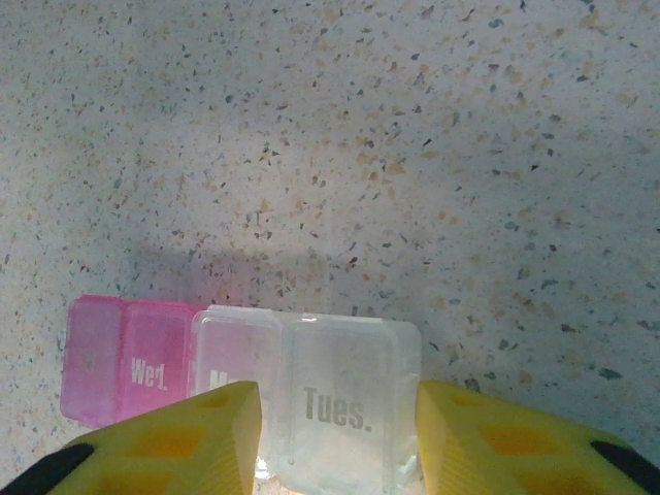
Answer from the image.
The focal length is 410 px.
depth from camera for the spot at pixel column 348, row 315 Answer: ~4.5 inches
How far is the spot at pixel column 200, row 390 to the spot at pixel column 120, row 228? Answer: ~3.6 inches
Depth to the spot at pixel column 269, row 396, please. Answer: ~3.8 inches
